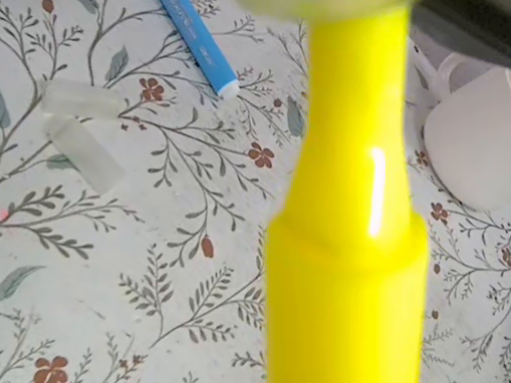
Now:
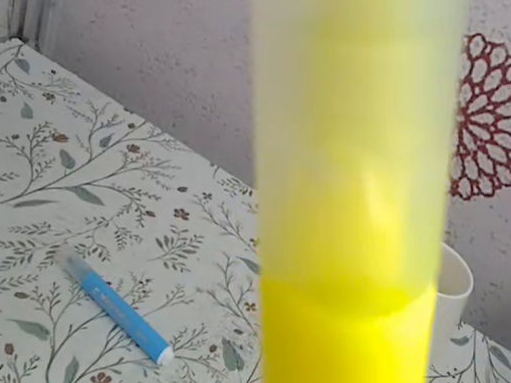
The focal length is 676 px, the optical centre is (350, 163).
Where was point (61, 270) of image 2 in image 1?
out of view
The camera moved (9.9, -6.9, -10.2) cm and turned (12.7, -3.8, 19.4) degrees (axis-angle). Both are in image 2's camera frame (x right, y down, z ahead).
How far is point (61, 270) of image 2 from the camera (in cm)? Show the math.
Match in image 1: out of view, so can't triangulate
Depth ≈ 55.1 cm
